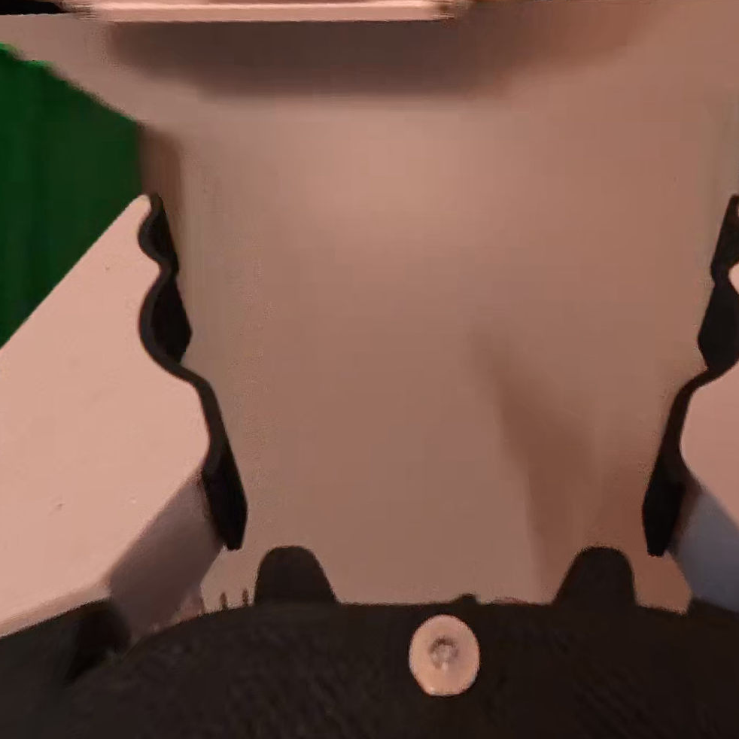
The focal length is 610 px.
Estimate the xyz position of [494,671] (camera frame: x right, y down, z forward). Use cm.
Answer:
(1.1, 2.3, 5.5)

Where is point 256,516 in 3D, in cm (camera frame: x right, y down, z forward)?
(-7.1, 9.1, 45.5)

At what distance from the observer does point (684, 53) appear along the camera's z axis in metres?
0.331

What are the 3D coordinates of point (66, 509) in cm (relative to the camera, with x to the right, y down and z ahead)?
(-3.1, 1.3, 7.4)

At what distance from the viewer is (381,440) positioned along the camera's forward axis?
425 millimetres

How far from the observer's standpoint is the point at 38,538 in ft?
0.235

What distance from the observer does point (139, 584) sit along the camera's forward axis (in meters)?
0.072

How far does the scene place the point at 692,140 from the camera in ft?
1.119

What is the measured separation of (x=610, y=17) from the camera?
33.7 centimetres

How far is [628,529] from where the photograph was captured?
39.8 cm

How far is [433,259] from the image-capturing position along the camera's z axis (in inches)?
15.54

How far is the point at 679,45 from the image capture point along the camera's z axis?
33.1 cm

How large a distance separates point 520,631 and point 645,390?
1.189 feet
